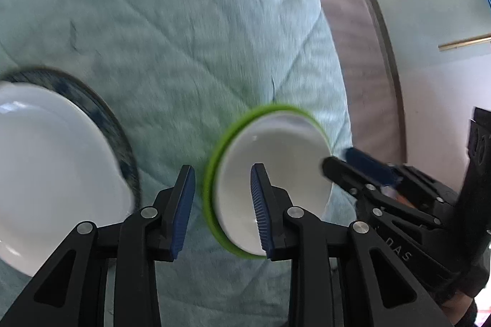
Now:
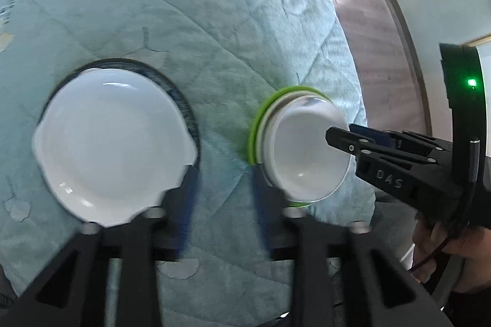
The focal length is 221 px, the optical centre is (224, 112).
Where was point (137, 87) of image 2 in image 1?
[52, 111]
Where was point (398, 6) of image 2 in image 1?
[376, 2]
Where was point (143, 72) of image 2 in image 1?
[64, 85]
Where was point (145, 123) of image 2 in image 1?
[66, 156]
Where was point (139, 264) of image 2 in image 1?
on the gripper
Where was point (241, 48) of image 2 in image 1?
[199, 46]
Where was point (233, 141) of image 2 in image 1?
hidden
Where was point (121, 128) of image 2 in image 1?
[40, 163]
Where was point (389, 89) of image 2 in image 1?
[363, 86]
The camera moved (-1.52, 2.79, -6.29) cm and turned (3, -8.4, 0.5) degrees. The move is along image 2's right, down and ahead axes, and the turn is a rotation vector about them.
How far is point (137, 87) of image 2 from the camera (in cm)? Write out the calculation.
Match in image 1: (52, 111)
Lens distortion: too large to triangulate
Depth by eye ≈ 19.1 cm
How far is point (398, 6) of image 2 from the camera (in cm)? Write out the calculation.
Match in image 1: (376, 2)
Lens distortion: too large to triangulate
Depth by eye ≈ 120.2 cm
